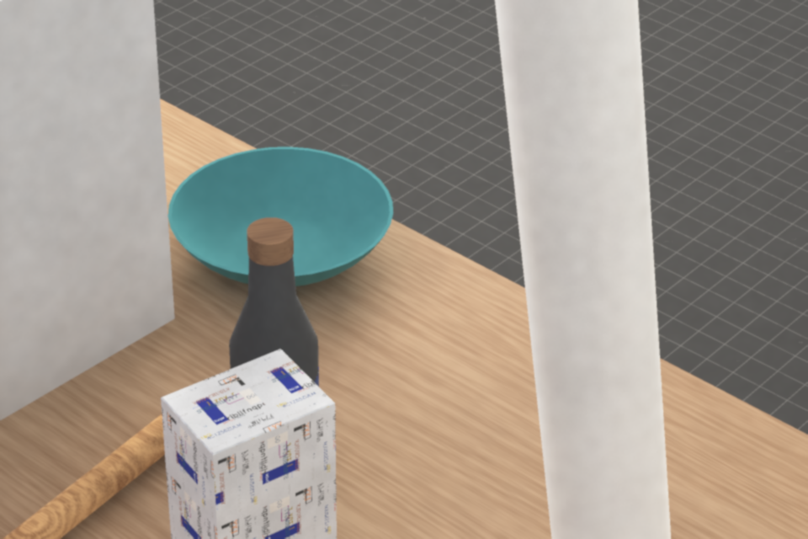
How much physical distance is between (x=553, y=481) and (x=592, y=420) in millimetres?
56

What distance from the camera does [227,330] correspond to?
168.7 centimetres

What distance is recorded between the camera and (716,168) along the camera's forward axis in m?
3.060

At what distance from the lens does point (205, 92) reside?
3.206 meters

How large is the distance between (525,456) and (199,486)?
313mm

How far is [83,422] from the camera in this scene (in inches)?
62.92

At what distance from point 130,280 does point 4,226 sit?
149mm

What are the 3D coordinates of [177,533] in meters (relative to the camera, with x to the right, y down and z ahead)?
(-0.148, 0.172, 1.411)

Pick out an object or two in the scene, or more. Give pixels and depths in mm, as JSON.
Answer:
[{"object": "bowl", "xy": [292, 191], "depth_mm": 1814}]

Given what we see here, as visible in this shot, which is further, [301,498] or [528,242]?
[301,498]

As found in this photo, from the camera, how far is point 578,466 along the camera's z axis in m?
1.061

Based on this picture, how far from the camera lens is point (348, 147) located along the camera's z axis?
3091mm

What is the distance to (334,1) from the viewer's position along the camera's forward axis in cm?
342.5

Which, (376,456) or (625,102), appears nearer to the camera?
(625,102)

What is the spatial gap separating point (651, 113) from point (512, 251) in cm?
40.8

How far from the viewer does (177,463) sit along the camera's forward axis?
1.367 meters

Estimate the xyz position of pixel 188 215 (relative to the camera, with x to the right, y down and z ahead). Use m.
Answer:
(-0.176, -0.044, 1.765)

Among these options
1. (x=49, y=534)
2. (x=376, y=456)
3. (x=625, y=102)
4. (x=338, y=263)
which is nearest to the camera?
(x=625, y=102)
